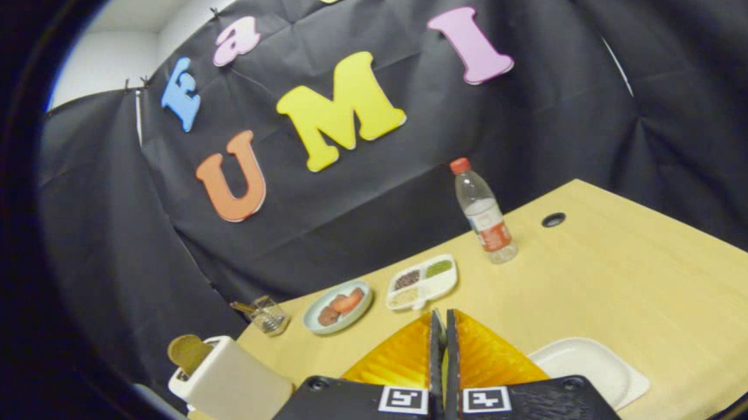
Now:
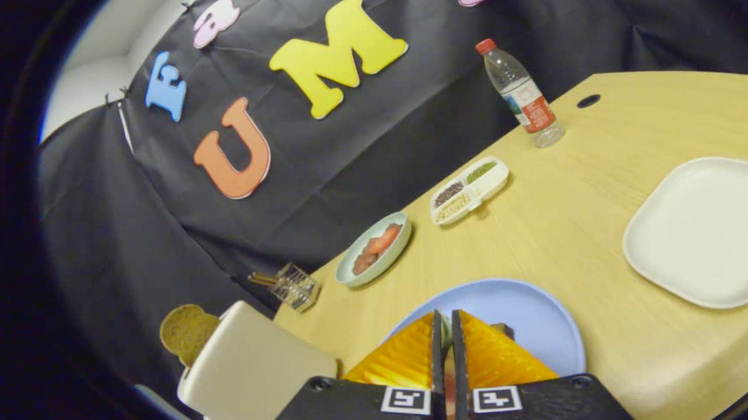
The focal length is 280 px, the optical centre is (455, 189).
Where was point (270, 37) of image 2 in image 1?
[282, 77]
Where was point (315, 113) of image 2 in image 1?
[311, 166]
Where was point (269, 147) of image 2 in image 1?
[265, 185]
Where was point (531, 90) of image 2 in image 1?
[491, 217]
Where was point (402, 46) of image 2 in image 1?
[400, 117]
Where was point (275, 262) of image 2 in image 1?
[253, 283]
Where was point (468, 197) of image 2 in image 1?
[418, 293]
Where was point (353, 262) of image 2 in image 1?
[319, 311]
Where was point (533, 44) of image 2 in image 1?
[528, 132]
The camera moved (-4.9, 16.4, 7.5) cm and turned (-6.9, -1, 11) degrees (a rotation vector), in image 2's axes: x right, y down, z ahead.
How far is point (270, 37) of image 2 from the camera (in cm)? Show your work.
Same point in image 1: (282, 77)
Lens distortion: too large to triangulate
Depth by eye ≈ 61.2 cm
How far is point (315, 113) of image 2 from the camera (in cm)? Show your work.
Same point in image 1: (311, 166)
Lens distortion: too large to triangulate
Depth by eye ≈ 72.3 cm
